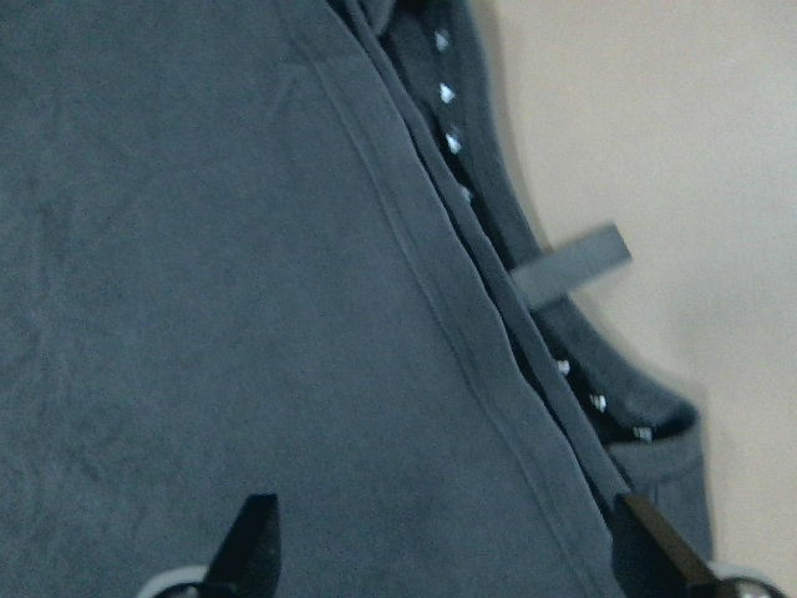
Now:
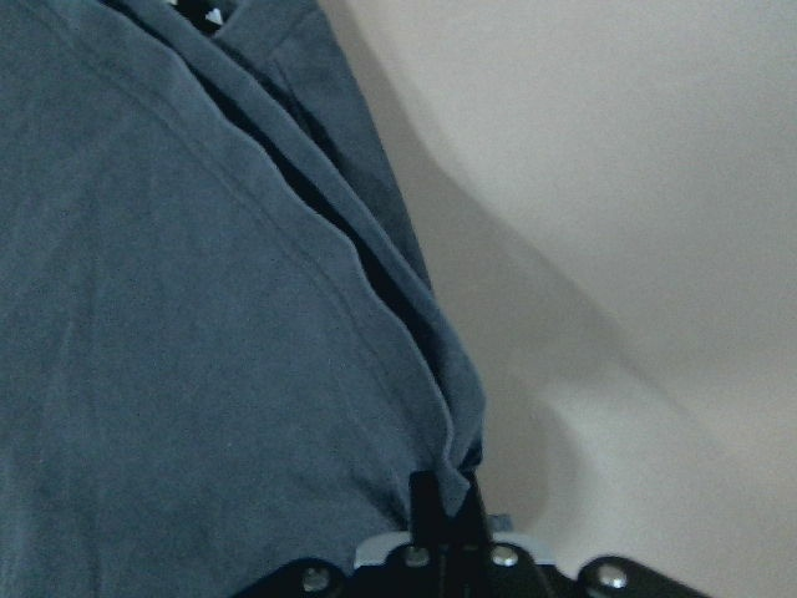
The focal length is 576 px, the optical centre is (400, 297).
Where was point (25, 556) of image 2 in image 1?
out of view
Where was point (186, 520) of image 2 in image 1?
out of view
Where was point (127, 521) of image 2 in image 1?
out of view
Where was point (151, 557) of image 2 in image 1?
out of view
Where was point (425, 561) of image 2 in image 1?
out of view
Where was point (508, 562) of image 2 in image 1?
on the gripper
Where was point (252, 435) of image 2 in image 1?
out of view
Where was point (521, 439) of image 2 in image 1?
out of view
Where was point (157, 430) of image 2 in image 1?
out of view
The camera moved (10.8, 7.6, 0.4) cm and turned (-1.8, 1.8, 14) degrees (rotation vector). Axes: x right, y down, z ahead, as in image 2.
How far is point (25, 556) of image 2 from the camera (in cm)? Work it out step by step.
In image 1: out of view, so can't triangulate
Estimated depth ≈ 21.6 cm
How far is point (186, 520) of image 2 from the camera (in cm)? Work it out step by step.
In image 1: out of view, so can't triangulate
Estimated depth ≈ 20.4 cm
